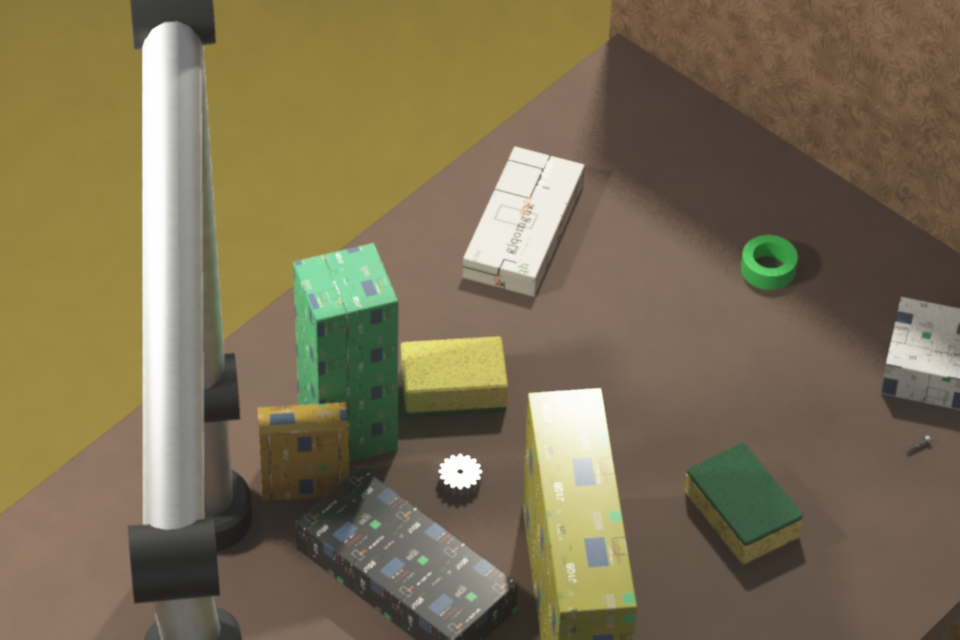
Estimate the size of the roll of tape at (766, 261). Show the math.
True size ~ 4.9 cm
Endpoints: (742, 258), (795, 266)
Apparent size = sqrt((795 - 742)**2 + (266 - 258)**2) = 54 px
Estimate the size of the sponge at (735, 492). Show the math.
True size ~ 9.8 cm
Endpoints: (708, 458), (778, 546)
Apparent size = sqrt((778 - 708)**2 + (546 - 458)**2) = 112 px
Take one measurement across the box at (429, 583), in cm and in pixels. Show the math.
True size ~ 18.6 cm
Endpoints: (319, 502), (492, 630)
Apparent size = sqrt((492 - 319)**2 + (630 - 502)**2) = 215 px
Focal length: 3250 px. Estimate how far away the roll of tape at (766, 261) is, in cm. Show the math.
Distance = focal length * true size / apparent size = 3250 * 4.9 / 54 = 294.9 cm
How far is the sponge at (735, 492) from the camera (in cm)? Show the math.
Distance = focal length * true size / apparent size = 3250 * 9.8 / 112 = 284.4 cm
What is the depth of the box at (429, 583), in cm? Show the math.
Distance = focal length * true size / apparent size = 3250 * 18.6 / 215 = 281.2 cm
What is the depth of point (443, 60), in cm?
412.3
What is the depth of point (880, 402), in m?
2.907
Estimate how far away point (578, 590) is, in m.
2.576
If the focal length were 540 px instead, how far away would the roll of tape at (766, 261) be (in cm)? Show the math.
Distance = focal length * true size / apparent size = 540 * 4.9 / 54 = 49.0 cm
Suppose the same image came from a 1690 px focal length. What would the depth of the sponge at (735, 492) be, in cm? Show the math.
Distance = focal length * true size / apparent size = 1690 * 9.8 / 112 = 147.9 cm
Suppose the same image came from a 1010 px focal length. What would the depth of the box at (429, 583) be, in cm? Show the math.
Distance = focal length * true size / apparent size = 1010 * 18.6 / 215 = 87.4 cm
